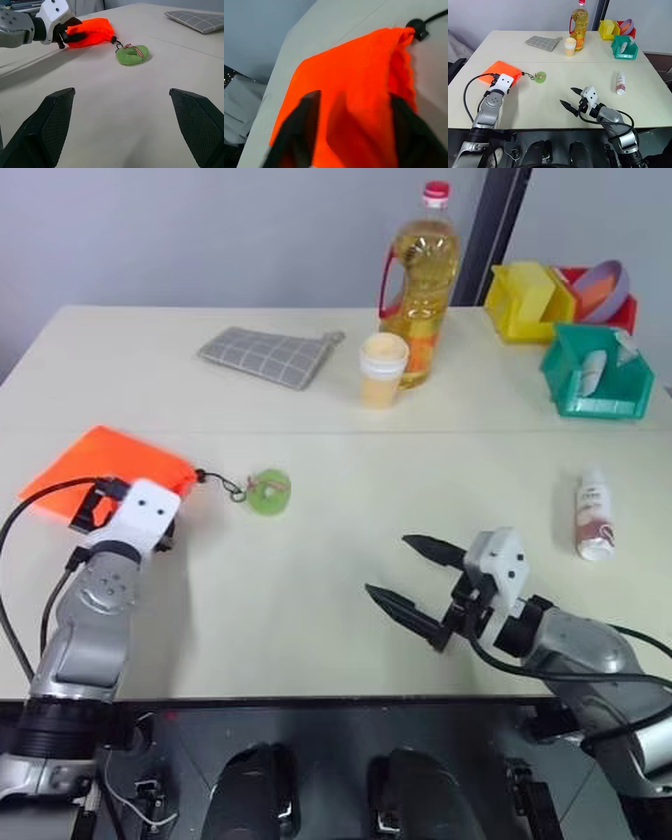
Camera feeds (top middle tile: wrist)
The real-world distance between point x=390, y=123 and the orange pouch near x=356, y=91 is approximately 2.9cm.
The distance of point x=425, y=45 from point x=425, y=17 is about 3.8cm.
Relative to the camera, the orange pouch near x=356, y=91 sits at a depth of 9.3cm.
